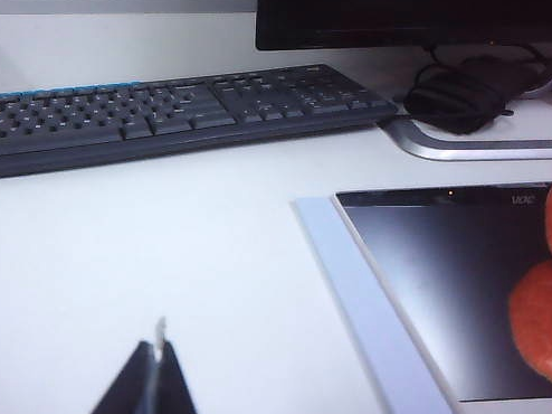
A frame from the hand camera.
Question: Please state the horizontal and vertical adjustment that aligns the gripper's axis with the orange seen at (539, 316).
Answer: 7.0 in right / 4.6 in down.

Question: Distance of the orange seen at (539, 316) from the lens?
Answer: Around 10.2 in.

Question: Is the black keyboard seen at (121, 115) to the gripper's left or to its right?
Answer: Left.

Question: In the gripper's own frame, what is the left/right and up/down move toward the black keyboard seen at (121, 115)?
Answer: 2.6 in left / 3.8 in down.

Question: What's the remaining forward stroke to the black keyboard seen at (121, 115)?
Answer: Around 12.7 in.

